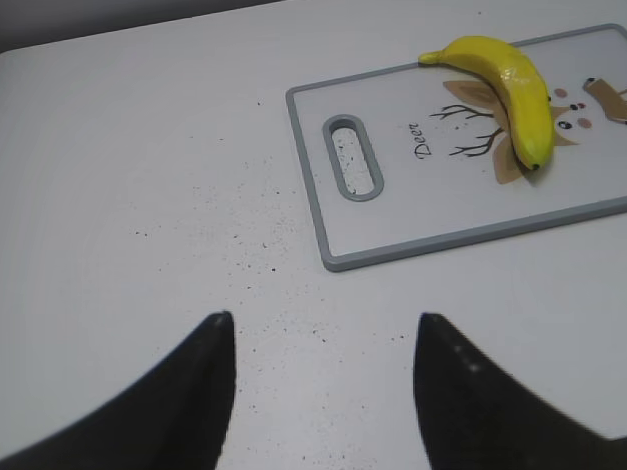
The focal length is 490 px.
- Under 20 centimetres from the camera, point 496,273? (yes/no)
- no
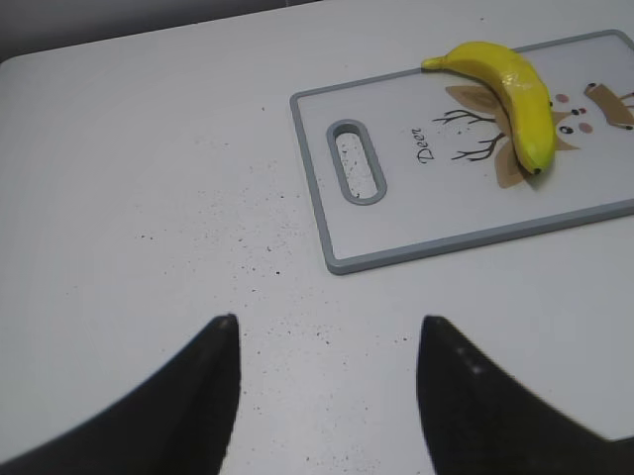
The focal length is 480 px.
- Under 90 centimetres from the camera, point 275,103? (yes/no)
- yes
